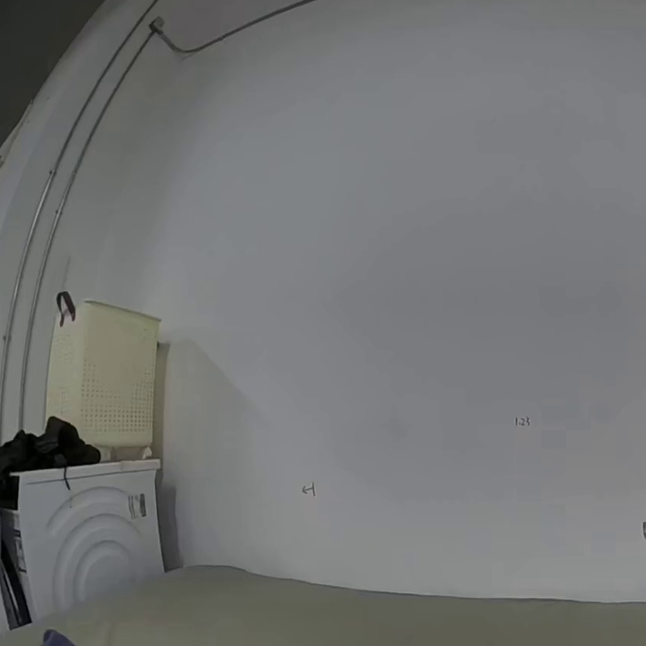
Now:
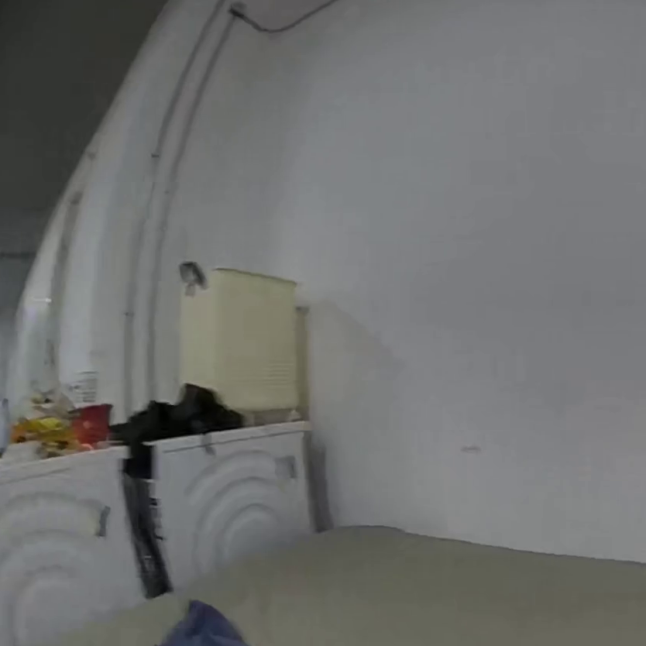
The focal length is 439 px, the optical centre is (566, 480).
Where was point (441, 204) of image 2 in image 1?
[294, 248]
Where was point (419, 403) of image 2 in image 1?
[261, 445]
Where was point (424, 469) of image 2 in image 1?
[265, 509]
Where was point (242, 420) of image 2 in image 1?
[99, 455]
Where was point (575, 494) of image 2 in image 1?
[402, 533]
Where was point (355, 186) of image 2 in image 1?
[221, 224]
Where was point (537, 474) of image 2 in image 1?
[367, 514]
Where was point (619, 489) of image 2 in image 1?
[442, 527]
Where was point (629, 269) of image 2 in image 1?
[455, 317]
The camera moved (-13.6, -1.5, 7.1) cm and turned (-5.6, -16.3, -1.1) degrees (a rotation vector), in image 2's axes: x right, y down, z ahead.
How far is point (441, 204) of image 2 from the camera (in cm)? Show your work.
Same point in image 1: (294, 248)
Lens distortion: too large to triangulate
Estimated depth ≈ 116.3 cm
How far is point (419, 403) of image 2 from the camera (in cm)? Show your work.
Same point in image 1: (261, 445)
Lens distortion: too large to triangulate
Estimated depth ≈ 129.0 cm
